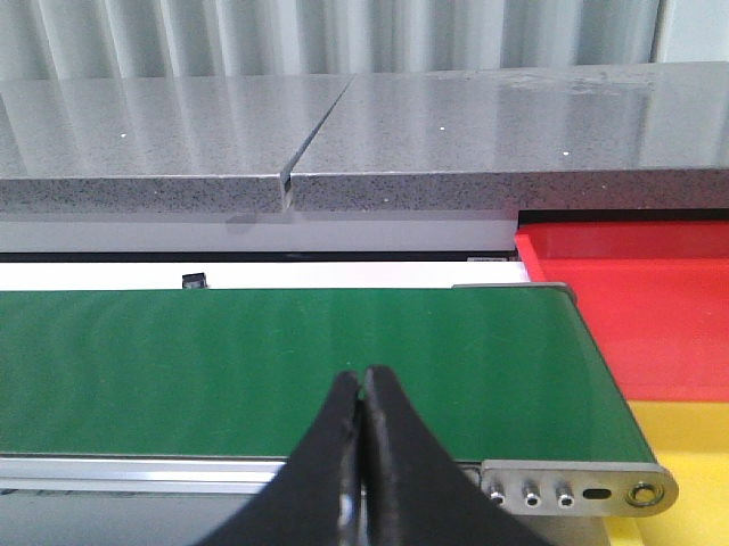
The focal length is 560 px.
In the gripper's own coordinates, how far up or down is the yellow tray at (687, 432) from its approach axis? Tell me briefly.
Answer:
It's 13.6 centimeters down in the gripper's frame.
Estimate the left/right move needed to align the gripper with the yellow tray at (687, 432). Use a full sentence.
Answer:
Measured left/right from the fingertips, the yellow tray at (687, 432) sits 18.3 centimeters right.
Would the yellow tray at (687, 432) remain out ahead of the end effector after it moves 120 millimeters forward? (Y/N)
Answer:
Y
